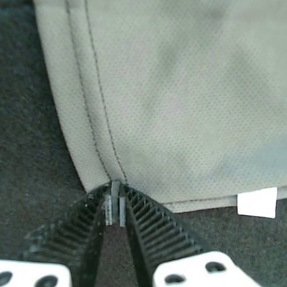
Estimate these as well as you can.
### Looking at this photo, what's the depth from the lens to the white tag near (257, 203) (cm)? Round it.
16 cm

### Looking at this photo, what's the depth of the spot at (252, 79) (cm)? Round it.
15 cm

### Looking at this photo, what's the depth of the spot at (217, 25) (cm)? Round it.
14 cm

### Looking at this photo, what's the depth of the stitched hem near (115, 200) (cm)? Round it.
14 cm

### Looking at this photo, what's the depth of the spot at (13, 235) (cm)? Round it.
14 cm

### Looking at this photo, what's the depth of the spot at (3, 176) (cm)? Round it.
14 cm

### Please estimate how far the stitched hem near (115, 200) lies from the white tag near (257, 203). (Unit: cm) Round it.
9 cm

